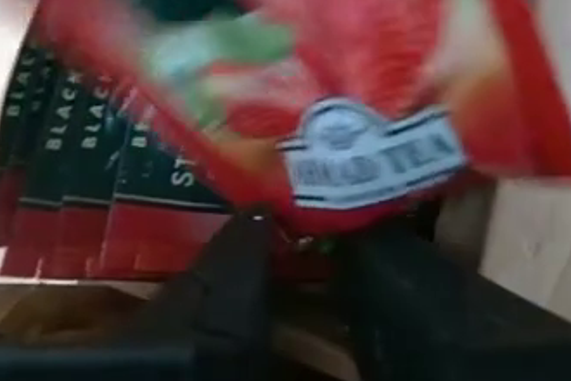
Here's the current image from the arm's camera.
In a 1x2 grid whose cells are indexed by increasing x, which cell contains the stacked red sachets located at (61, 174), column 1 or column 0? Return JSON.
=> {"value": "column 0"}
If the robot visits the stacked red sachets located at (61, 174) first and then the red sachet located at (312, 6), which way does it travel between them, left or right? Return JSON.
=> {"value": "right"}
